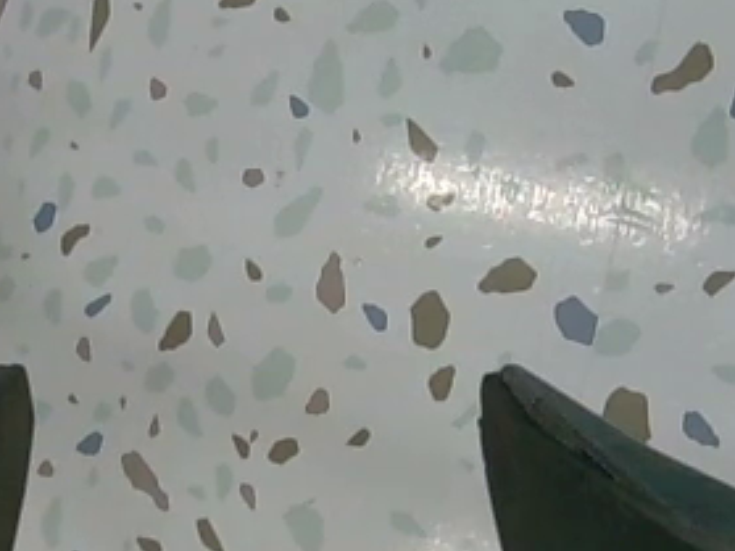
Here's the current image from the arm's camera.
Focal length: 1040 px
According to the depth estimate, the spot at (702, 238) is 31 centimeters from the camera.
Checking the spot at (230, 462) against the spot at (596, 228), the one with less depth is the spot at (596, 228).
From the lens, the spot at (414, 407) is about 35 centimeters away.
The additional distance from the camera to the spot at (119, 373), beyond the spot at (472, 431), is 8 centimeters.
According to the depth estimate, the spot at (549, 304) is 33 centimeters from the camera.
